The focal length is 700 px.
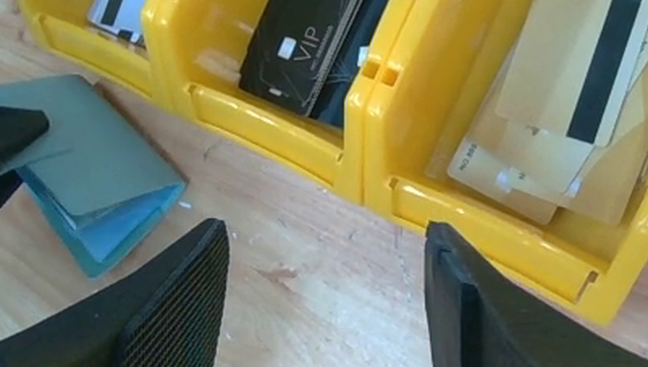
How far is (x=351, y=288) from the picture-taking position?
36.1 cm

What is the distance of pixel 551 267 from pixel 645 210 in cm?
5.5

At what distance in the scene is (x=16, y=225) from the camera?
0.457 meters

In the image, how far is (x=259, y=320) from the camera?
0.379 metres

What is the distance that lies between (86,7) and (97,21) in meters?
0.014

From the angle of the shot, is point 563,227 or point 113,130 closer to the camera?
point 563,227

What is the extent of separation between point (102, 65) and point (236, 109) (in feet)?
0.341

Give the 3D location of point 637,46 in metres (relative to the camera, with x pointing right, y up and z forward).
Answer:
(0.143, 0.063, 0.308)

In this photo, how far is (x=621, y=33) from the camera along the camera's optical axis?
12.23 inches

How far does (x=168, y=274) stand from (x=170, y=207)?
30.7 cm

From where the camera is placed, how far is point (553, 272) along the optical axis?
28.5 centimetres

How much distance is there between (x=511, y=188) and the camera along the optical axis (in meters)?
0.323

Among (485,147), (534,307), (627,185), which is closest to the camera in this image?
(534,307)

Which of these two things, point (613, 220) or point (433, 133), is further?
point (433, 133)

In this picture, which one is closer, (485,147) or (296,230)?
(485,147)

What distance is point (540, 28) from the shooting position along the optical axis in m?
0.325

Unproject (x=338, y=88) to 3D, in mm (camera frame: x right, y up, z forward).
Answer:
(8, 50, 364)

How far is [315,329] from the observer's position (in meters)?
0.366

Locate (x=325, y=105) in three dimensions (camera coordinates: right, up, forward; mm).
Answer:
(1, 41, 367)

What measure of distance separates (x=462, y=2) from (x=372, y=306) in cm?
15.6

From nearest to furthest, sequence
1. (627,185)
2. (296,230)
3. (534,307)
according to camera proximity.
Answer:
(534,307)
(627,185)
(296,230)

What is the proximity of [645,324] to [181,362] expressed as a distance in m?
0.256

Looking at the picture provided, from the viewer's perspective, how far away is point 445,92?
0.326m
